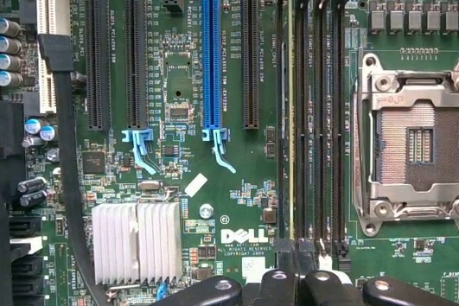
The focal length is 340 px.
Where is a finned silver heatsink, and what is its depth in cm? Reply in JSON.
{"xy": [136, 237], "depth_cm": 18.2}
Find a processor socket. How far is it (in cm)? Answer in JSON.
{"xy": [418, 121], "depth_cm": 19.1}
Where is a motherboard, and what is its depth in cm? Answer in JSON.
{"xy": [278, 84], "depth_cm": 18.8}
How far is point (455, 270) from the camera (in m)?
0.198
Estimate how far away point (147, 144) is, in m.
0.187
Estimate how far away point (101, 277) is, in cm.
18.0
